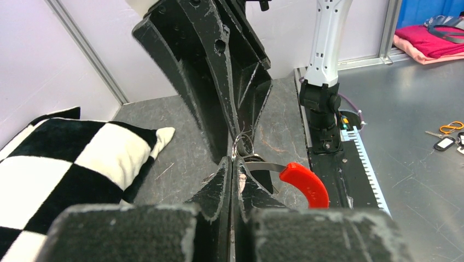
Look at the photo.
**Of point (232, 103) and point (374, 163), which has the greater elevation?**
It's point (232, 103).

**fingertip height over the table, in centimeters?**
I'd estimate 36.7 cm.

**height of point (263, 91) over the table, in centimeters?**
It's 36.2 cm up.

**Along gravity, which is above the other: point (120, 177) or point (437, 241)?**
Point (120, 177) is higher.

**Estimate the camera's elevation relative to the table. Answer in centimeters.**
It's 48.1 cm up.

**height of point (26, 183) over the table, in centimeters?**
Its height is 19.5 cm.

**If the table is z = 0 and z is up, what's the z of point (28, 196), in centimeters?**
It's 18.8 cm up.

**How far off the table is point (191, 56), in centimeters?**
Its height is 40.4 cm.

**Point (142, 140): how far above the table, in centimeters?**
Its height is 8.6 cm.

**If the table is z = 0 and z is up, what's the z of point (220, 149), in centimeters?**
It's 35.3 cm up.

